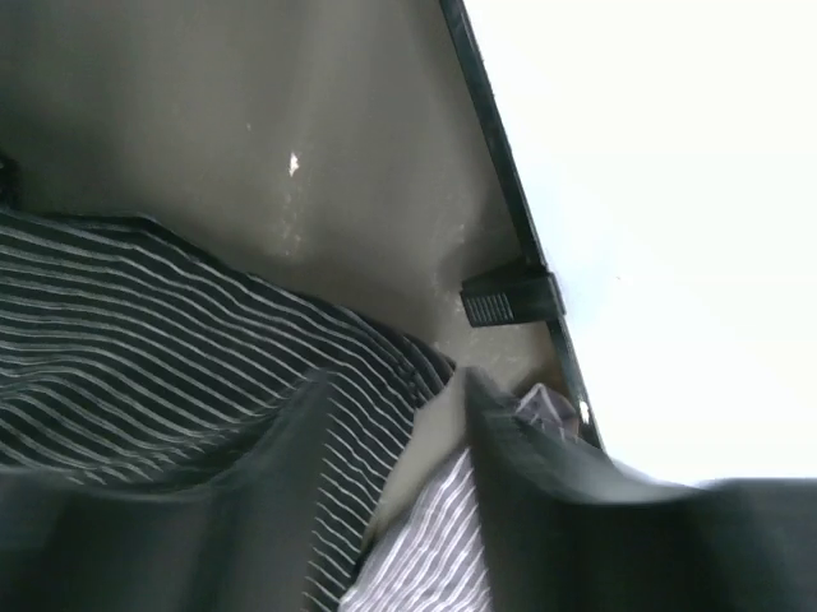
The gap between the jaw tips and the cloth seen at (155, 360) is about 3 in.
